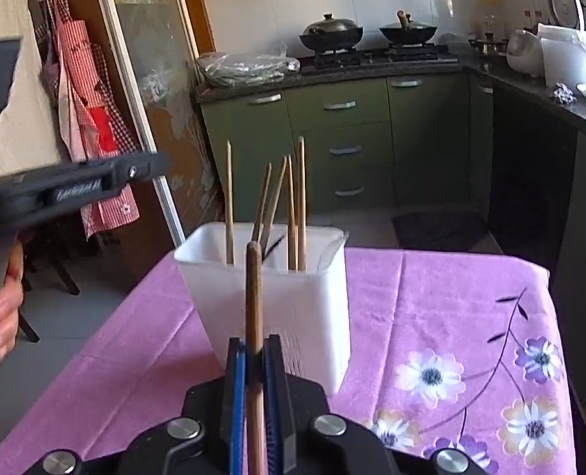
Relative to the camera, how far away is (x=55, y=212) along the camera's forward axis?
0.177m

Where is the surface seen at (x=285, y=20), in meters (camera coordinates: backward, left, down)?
(-2.001, 0.013, -1.231)

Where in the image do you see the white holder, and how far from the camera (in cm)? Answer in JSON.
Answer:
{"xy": [283, 308], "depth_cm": 31.7}

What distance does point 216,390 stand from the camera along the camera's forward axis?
9.4 cm

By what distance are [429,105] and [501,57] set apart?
0.482 m

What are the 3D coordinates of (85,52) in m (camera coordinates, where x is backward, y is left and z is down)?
(-1.112, 0.690, -0.651)

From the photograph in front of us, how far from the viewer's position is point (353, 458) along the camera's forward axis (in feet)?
0.226

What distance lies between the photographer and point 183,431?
0.075 meters

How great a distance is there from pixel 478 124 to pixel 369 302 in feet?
4.870

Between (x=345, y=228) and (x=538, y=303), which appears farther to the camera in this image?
(x=345, y=228)

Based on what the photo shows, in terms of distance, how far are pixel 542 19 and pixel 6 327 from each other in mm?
2176

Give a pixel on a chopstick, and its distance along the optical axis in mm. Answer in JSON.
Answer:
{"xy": [254, 321], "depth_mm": 132}

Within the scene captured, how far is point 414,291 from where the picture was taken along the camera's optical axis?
487 mm

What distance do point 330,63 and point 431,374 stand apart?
1.768 m

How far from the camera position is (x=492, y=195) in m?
1.597

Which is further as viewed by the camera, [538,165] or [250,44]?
[250,44]

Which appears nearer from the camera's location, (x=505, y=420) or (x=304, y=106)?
(x=505, y=420)

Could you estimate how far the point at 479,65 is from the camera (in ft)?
4.967

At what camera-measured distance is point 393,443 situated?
1.020 feet
